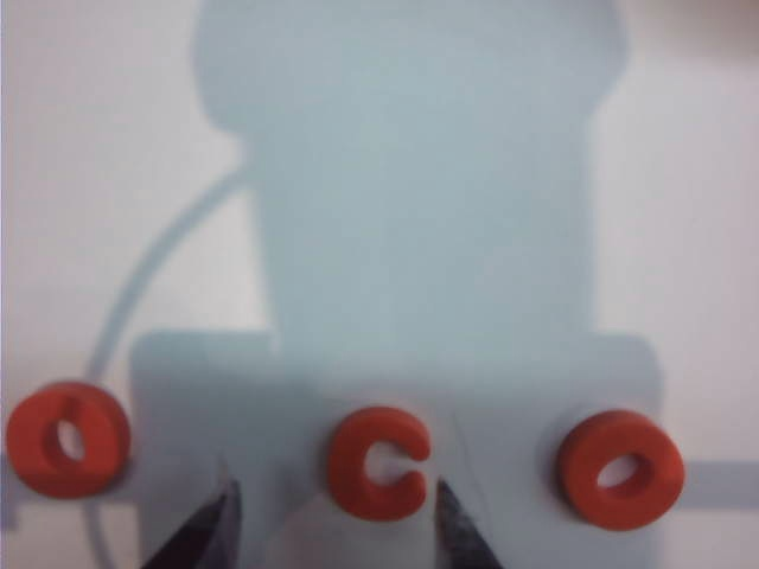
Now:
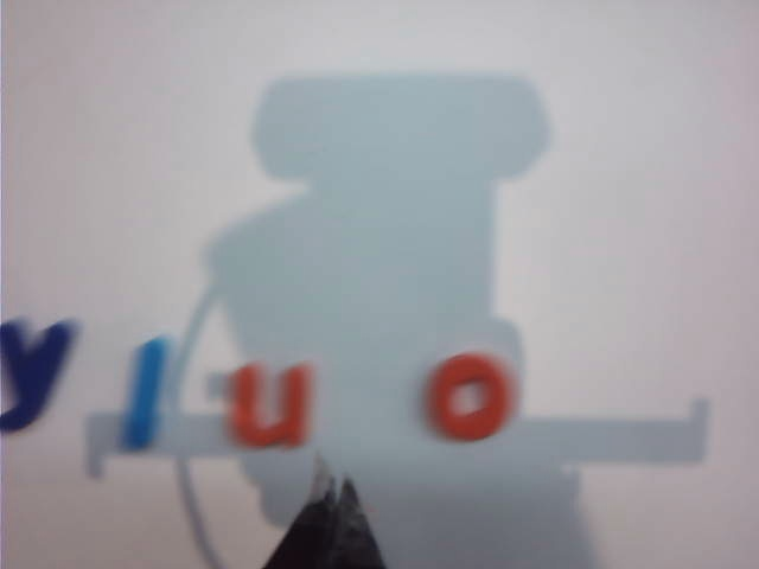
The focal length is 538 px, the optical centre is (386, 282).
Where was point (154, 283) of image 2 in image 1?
out of view
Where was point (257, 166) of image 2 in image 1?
out of view
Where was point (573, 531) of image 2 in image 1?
out of view
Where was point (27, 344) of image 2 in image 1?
out of view
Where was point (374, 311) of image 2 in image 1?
out of view
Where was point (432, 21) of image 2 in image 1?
out of view
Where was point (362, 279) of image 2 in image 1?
out of view
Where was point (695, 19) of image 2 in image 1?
out of view
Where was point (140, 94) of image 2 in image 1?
out of view
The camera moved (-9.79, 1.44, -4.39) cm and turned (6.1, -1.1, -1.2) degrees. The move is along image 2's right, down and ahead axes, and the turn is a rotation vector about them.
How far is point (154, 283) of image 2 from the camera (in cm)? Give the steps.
Same point in image 1: out of view, so can't triangulate
Depth by eye ~ 16.3 cm
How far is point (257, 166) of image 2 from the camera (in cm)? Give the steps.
Same point in image 1: out of view, so can't triangulate
Depth by eye ~ 16.0 cm
